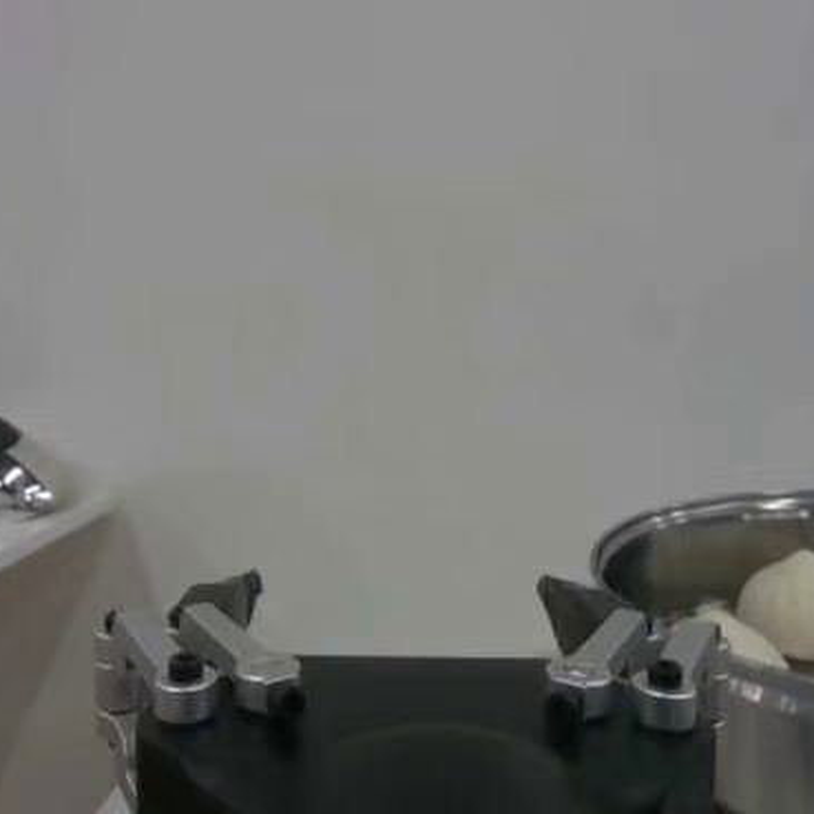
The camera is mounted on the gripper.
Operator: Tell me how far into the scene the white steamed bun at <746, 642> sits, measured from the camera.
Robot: 36.7 centimetres
